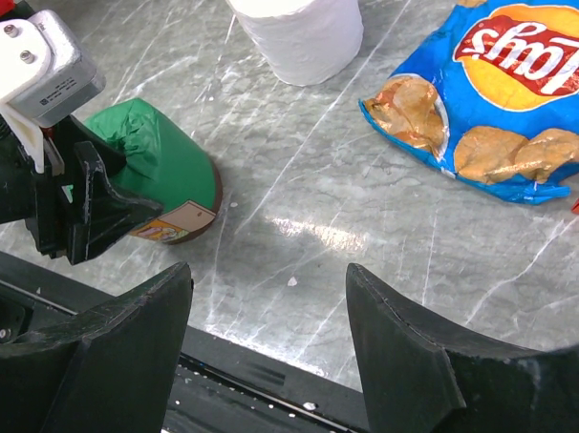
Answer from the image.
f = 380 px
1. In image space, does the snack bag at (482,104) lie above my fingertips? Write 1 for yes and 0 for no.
1
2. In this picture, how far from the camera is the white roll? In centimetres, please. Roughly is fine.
34 cm
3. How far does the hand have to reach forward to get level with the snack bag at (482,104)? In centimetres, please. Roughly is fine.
20 cm
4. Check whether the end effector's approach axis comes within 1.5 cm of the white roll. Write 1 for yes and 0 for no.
0
